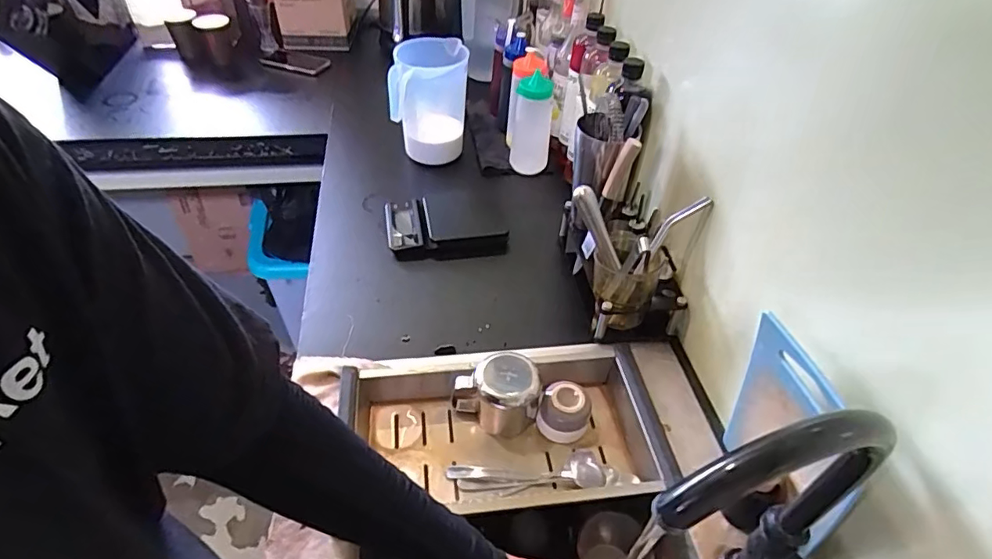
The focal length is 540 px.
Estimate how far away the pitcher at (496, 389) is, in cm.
68.7
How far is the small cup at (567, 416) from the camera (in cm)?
68.2
